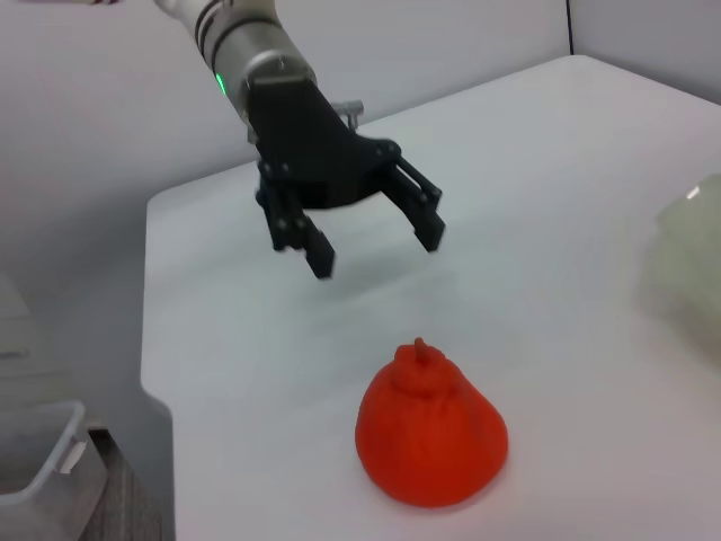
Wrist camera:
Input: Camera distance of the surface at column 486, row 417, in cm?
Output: 38.0 centimetres or so.
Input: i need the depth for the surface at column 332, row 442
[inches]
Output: Around 16.8 inches.
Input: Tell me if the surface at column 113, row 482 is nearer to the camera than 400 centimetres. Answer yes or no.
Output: yes
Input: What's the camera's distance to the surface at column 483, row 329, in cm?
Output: The surface at column 483, row 329 sits about 48.6 centimetres away.
